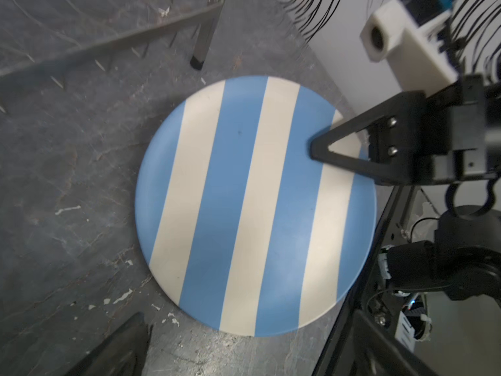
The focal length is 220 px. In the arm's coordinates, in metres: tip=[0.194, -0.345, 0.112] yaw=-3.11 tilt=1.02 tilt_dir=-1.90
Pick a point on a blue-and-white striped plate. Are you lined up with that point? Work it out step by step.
Blue-and-white striped plate: pixel (256, 208)
Going straight down, the gripper lands at: (181, 318)
Offset right in the image ≈ 0.038 m
Offset up in the image ≈ 0.078 m
Image right, in the arm's axes = (cos(yaw), sin(yaw)) = (cos(-3.11), sin(-3.11)) = (-1.000, -0.032)
Image up, in the arm's axes = (-sin(yaw), cos(yaw)) = (0.032, -1.000)
Move = offset right × image right + offset up × image up = 0.038 × (-1.000, -0.032) + 0.078 × (0.032, -1.000) = (-0.036, -0.079) m
Goal = tip + move = (0.194, -0.345) + (-0.036, -0.079) = (0.158, -0.424) m
Length of the move = √((-0.036)² + (-0.079)²) = 0.087 m
Lined up (within 0.02 m)? 0.087 ≥ 0.02, so no
